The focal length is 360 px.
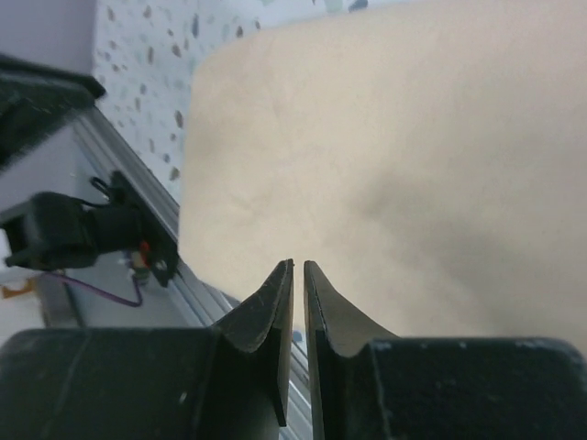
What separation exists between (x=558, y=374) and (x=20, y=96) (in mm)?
254

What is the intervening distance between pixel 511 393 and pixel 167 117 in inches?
18.09

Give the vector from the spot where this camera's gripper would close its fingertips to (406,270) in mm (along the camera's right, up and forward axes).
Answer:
(55, -5, 33)

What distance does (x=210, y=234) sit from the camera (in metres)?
0.279

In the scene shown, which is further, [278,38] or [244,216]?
[244,216]

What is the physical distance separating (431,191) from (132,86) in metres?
0.458

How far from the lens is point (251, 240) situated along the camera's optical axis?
25.1 cm

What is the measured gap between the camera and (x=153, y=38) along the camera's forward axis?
1.384 ft

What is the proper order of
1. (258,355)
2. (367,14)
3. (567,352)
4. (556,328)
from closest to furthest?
(567,352) → (258,355) → (556,328) → (367,14)

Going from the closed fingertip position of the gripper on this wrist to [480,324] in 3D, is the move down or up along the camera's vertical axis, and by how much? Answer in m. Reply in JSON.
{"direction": "down", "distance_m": 0.027}

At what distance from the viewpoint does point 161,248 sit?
0.476m

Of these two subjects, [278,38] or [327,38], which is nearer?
[327,38]

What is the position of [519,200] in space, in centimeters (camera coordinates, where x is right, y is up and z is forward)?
(8.8, 1.0, 14.4)

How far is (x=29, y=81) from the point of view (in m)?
0.191

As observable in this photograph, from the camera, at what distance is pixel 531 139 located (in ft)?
0.452

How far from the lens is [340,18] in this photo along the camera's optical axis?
18.7cm

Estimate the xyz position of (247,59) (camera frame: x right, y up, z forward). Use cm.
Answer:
(-3.5, 10.9, 23.4)

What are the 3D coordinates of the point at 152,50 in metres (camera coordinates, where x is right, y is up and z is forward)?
(-0.178, 0.210, 0.428)

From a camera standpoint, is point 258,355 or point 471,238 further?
point 471,238

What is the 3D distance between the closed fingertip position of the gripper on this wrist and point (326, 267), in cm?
6.7

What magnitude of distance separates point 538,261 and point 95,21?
2.104 feet

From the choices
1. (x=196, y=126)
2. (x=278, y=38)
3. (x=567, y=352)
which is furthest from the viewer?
(x=196, y=126)

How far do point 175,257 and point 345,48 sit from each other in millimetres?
354

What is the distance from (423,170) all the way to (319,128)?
0.215 ft

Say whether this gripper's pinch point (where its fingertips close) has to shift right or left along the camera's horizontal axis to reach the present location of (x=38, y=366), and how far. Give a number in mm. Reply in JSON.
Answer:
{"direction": "left", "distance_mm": 22}

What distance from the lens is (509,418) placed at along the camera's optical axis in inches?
1.15

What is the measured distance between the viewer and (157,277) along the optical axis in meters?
0.500
